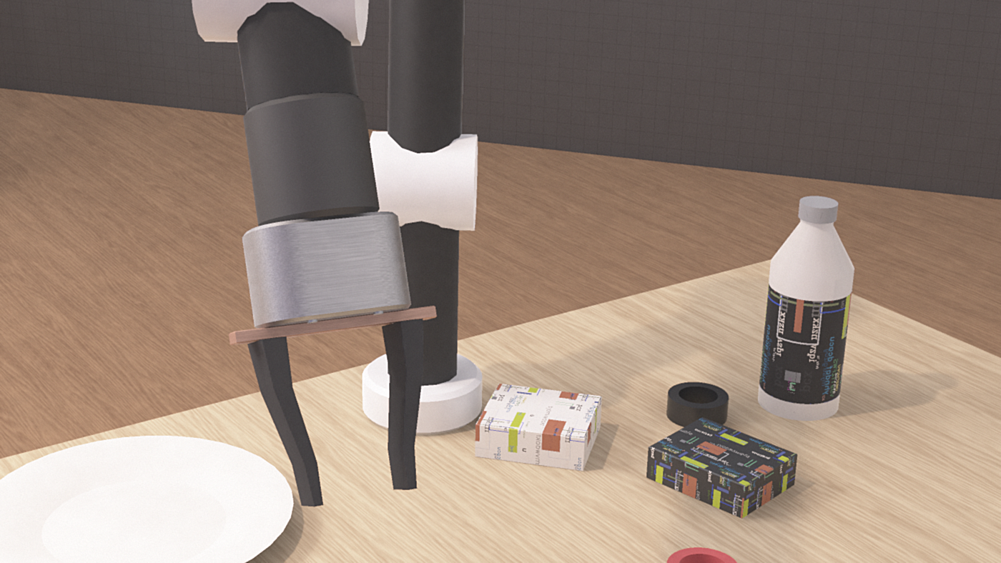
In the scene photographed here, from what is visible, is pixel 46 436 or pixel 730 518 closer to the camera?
pixel 730 518

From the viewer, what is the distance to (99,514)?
1108mm

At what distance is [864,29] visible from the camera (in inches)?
150.63

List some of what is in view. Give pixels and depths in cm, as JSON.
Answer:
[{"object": "box", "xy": [721, 466], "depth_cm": 114.7}, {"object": "bottle", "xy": [806, 318], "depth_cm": 124.8}]

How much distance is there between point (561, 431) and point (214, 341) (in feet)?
6.15

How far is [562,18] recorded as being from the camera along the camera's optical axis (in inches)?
159.08

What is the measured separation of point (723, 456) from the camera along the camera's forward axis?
1161 mm

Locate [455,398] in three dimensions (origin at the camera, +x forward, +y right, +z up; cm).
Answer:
(123.5, -3.5, -9.2)

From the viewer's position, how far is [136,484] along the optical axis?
3.768 feet

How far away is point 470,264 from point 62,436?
1.06 m

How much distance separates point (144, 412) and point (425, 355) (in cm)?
156.1

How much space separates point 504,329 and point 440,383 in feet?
0.66

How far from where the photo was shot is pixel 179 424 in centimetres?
124.8

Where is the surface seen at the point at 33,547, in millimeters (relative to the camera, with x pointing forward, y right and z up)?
(1059, -315, -180)

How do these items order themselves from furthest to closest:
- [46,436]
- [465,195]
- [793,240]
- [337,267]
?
1. [46,436]
2. [793,240]
3. [465,195]
4. [337,267]

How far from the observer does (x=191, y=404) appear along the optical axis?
272.1 centimetres

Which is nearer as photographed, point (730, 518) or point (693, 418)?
point (730, 518)

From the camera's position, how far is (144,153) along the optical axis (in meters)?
4.06
